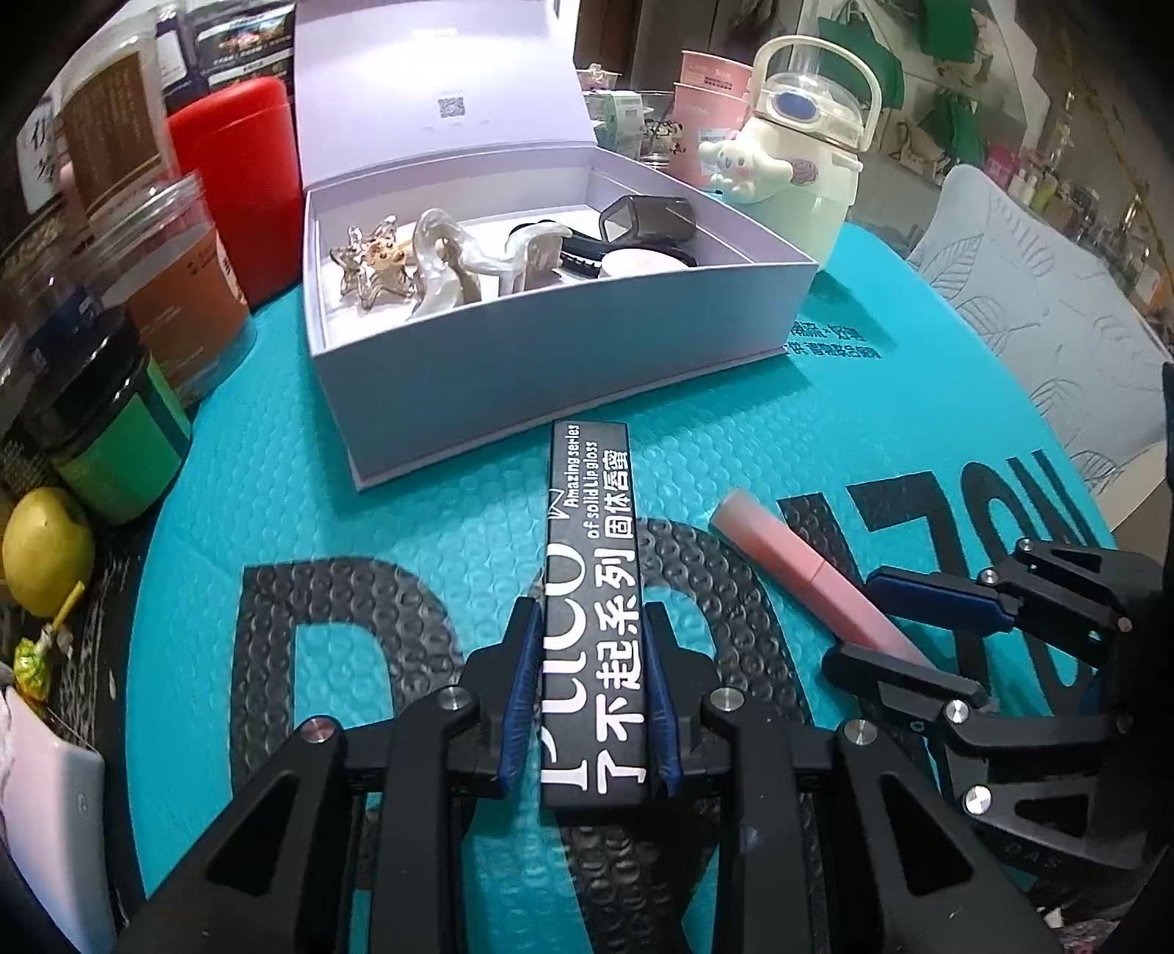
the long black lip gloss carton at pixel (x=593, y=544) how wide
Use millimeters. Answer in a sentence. Side to side, the width of the long black lip gloss carton at pixel (x=593, y=544) is about 23 mm.
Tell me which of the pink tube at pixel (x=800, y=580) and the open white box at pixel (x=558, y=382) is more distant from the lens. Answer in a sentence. Of the pink tube at pixel (x=800, y=580) and the open white box at pixel (x=558, y=382), the one with the larger depth is the open white box.
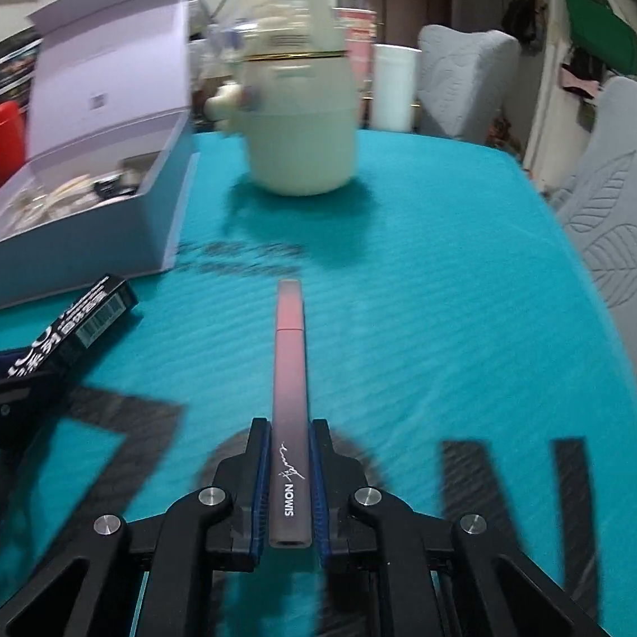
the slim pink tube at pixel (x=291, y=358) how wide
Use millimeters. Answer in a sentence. Side to side, the width of the slim pink tube at pixel (x=291, y=358) is about 13 mm.
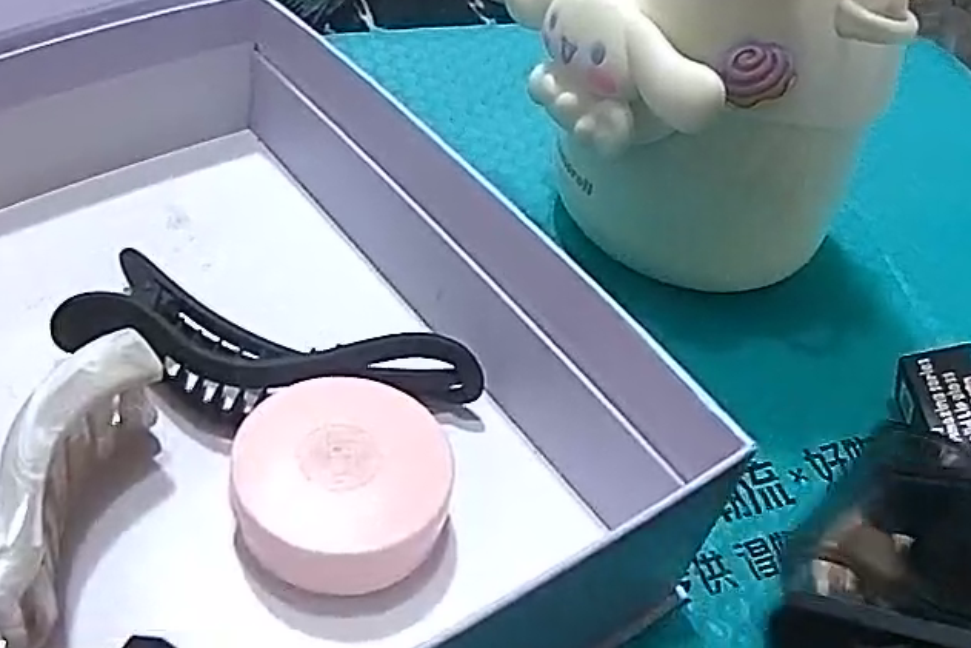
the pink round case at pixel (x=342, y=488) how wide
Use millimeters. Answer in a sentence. Side to side, the width of the pink round case at pixel (x=342, y=488) is about 48 mm.
